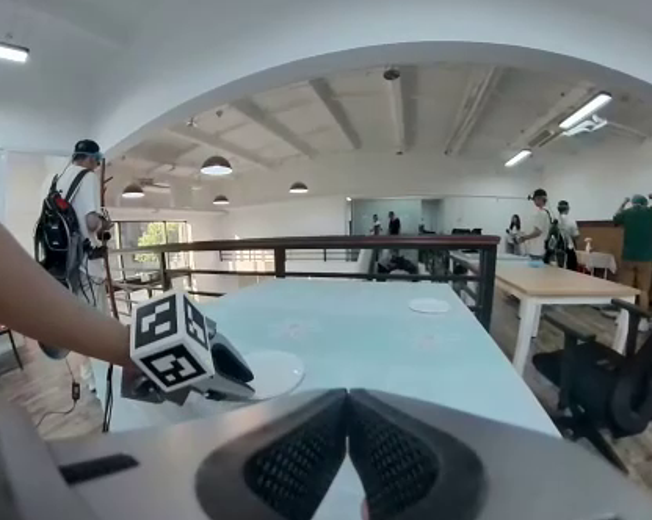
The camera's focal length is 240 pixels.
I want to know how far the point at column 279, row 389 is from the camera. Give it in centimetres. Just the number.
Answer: 37.5
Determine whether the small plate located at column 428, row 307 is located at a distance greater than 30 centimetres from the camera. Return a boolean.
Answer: True
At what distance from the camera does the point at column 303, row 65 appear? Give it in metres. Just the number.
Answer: 1.327
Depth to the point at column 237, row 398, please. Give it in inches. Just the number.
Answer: 12.8
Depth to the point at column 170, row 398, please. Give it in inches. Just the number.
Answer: 10.0
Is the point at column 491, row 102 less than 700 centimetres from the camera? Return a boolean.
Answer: True
